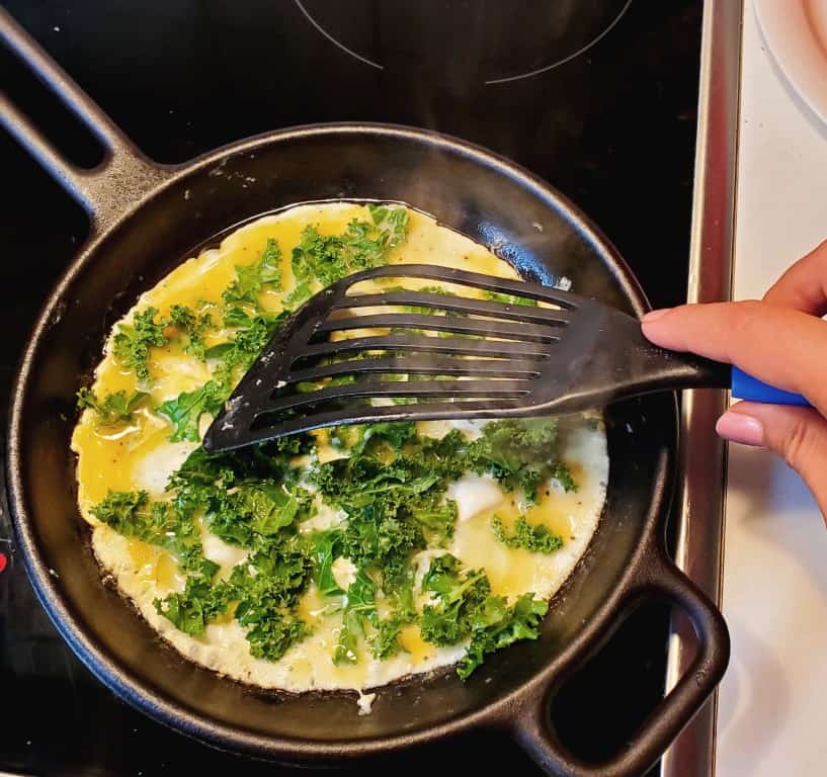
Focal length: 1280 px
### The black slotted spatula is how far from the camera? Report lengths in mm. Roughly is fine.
475 mm

